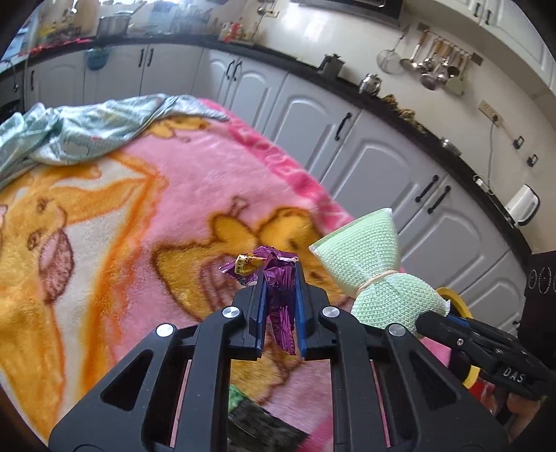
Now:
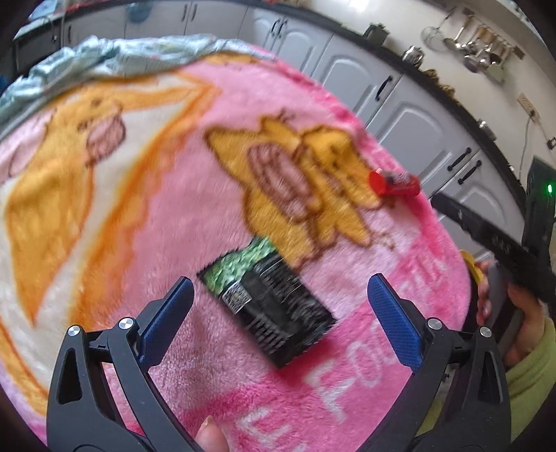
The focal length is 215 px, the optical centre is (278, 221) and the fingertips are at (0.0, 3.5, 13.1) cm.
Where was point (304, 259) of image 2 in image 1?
[273, 386]
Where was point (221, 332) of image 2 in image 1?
out of view
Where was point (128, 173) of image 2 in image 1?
[87, 317]
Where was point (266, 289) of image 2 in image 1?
[241, 430]
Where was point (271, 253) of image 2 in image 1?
[239, 401]
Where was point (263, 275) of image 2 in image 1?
[236, 420]
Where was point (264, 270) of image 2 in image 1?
[236, 416]
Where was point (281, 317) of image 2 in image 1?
[258, 448]
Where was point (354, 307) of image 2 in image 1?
[326, 413]
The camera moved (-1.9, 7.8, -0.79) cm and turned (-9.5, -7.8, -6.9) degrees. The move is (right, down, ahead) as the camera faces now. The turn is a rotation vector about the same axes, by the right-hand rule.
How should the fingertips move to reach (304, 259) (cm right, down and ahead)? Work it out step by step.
Same point in image 1: (273, 386)
Lens distortion: too large to triangulate
Estimated depth: about 15.9 cm
Right of the camera = (x - centre x) * depth / focal length = (304 - 278) * 15.9 / 215 = 1.9 cm
Down from the camera = (y - centre y) * depth / focal length = (259 - 221) * 15.9 / 215 = 2.8 cm
Offset = (right, down, depth) - fingertips = (1.9, 2.8, 15.9) - (0.0, 3.5, 13.1) = (1.9, -0.7, 2.8) cm
If I closed now, would that point be between the fingertips? no
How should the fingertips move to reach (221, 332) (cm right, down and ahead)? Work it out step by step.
Same point in image 1: out of view, so can't triangulate
Estimated depth: about 11.2 cm
Right of the camera: about -3.4 cm
Down from the camera: about 6.6 cm
Offset = (right, down, depth) - fingertips = (-3.4, 6.6, 11.2) - (0.0, 3.5, 13.1) = (-3.4, 3.1, -1.9) cm
If I closed now, would that point be between the fingertips? no
